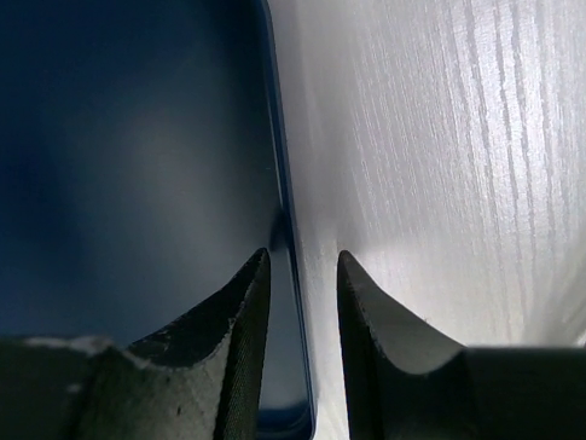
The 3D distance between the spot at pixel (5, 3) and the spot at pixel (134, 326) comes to 4.5 in.
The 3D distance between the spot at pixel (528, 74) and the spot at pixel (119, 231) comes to 5.3 in.
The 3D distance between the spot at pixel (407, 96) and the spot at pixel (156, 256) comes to 3.9 in.
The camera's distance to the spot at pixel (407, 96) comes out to 5.0 in.
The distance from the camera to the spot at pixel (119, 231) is 6.3 in.
